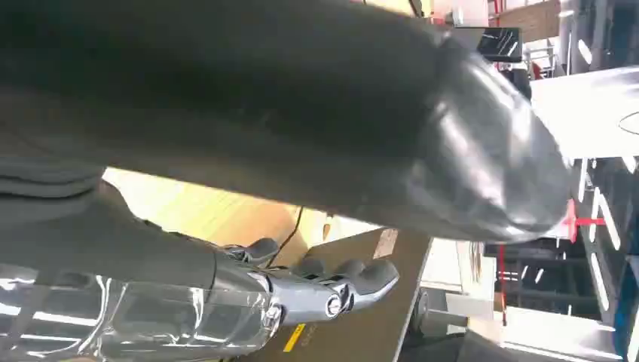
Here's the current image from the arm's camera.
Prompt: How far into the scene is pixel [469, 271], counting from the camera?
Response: 54.0 cm

